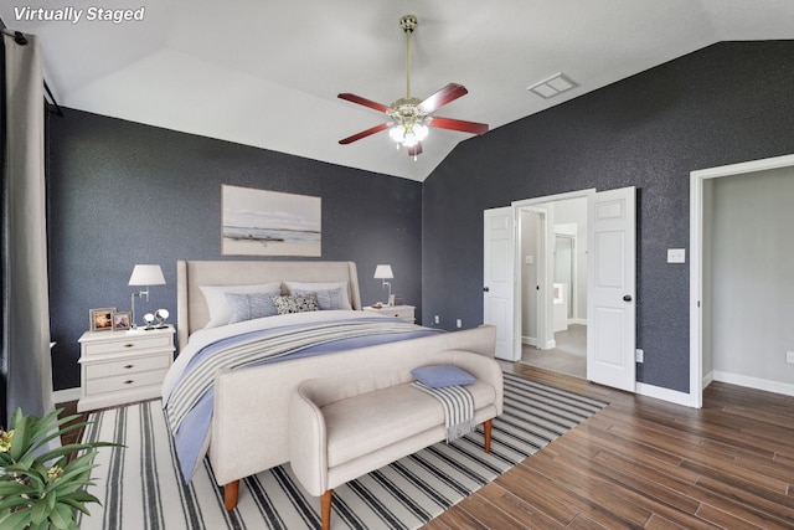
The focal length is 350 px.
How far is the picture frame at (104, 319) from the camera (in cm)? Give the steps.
Opposite edges: (89, 311), (116, 311)
Actual size: about 26.0 cm
Size in pixels = 116 - 89 = 27 px
Depth = focal length * actual size / size in pixels = 350 * 26.0 / 27 = 337.0 cm
